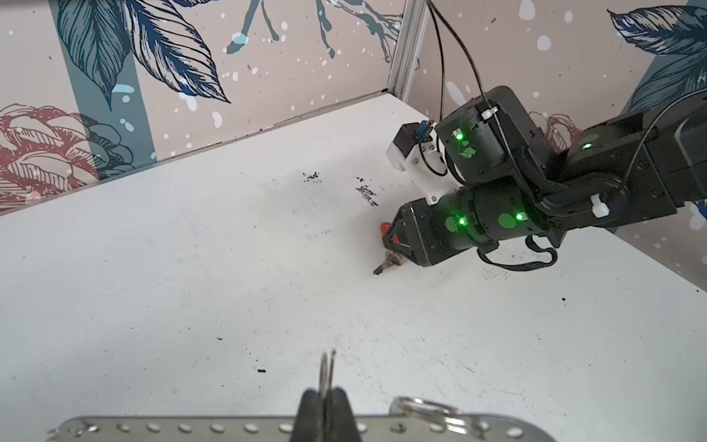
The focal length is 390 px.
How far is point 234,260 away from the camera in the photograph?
1.592 ft

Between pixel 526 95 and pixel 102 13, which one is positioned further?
pixel 526 95

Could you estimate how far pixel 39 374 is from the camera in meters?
0.354

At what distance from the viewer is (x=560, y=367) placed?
18.65 inches

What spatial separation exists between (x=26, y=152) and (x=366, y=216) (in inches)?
18.50

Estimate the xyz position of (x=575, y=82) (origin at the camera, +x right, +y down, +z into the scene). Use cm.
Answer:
(36.6, -21.7, 66.9)

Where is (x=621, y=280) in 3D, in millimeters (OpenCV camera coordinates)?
(368, 73, 590)

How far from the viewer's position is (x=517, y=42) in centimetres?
70.8

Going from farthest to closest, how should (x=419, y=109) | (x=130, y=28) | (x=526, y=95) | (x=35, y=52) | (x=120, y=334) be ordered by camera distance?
1. (x=419, y=109)
2. (x=526, y=95)
3. (x=130, y=28)
4. (x=35, y=52)
5. (x=120, y=334)

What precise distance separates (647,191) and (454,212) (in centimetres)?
15.5

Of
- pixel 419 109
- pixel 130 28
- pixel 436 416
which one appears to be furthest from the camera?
pixel 419 109

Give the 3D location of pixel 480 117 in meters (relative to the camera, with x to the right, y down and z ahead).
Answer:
(0.106, -0.082, 0.335)

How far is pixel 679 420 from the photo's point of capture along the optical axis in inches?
17.96

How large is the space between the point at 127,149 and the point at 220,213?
0.630 feet

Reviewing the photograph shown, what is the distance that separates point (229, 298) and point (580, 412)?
0.383 meters

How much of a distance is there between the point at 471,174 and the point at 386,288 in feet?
0.649

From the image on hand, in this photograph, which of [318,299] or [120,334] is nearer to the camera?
[120,334]

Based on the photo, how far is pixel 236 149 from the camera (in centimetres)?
64.2

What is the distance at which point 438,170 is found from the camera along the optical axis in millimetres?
460

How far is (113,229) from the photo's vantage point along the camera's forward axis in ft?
1.577

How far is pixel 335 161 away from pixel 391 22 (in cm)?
35.6

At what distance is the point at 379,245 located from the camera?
0.551m

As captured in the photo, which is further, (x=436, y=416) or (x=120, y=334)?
(x=120, y=334)
